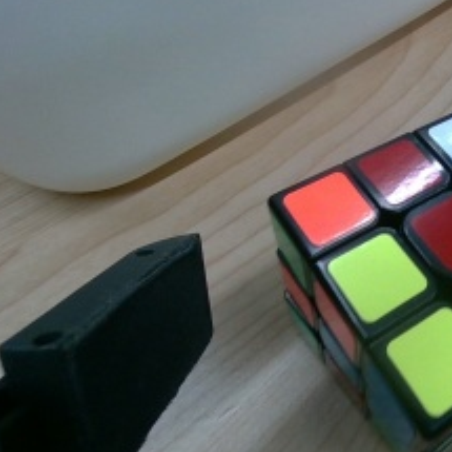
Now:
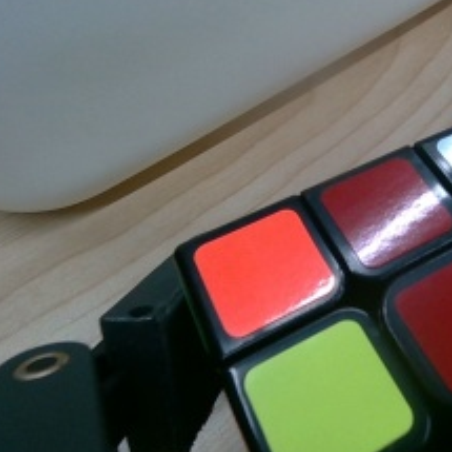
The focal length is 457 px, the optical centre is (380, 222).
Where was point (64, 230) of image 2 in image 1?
[108, 210]
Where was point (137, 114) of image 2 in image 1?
[182, 99]
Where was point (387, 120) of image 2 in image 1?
[404, 109]
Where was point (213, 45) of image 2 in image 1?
[250, 36]
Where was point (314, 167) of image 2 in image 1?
[338, 151]
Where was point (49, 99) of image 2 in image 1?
[109, 83]
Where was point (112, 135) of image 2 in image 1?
[159, 119]
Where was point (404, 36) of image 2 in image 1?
[415, 32]
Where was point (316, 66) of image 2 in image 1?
[337, 58]
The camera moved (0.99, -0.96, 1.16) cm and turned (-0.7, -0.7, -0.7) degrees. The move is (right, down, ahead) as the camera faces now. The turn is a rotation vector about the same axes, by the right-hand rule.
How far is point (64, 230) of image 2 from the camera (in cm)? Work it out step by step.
In image 1: (108, 210)
Lens distortion: small
Corrected for the turn = (108, 210) rotated by (0.7, 0.7, 0.7) degrees = (116, 201)
Shift in x = 116 − 64 = 52 px
Pixels from centre = 116 − 380 = -264 px
Depth = (focal length × move right − pixels from centre × move ahead) / shift = (457 × 0.99 − (-264) × 1.16) / 52 = (452.43 − (-306.24)) / 52 = 758.67 / 52 = 14.6 cm
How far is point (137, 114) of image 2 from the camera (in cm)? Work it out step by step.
In image 1: (182, 99)
Lens distortion: small
Corrected for the turn = (182, 99) rotated by (0.7, 0.7, 0.7) degrees = (189, 91)
Shift in x = 189 − 137 = 52 px
Pixels from centre = 189 − 380 = -191 px
Depth = (focal length × move right − pixels from centre × move ahead) / shift = (457 × 0.99 − (-191) × 1.16) / 52 = (452.43 − (-221.56)) / 52 = 673.99 / 52 = 13.0 cm
